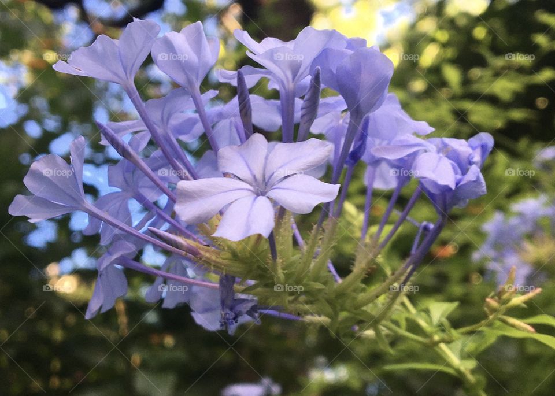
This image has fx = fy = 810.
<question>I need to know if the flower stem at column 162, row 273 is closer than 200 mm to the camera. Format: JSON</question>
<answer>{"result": true}</answer>
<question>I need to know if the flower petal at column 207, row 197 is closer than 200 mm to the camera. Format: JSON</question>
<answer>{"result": true}</answer>
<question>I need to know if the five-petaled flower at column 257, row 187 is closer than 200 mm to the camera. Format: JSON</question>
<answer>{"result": true}</answer>
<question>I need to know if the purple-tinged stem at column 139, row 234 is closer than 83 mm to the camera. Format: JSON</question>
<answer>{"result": false}</answer>
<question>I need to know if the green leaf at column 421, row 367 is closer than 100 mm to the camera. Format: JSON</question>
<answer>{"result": false}</answer>
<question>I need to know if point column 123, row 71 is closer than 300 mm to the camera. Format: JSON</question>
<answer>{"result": true}</answer>
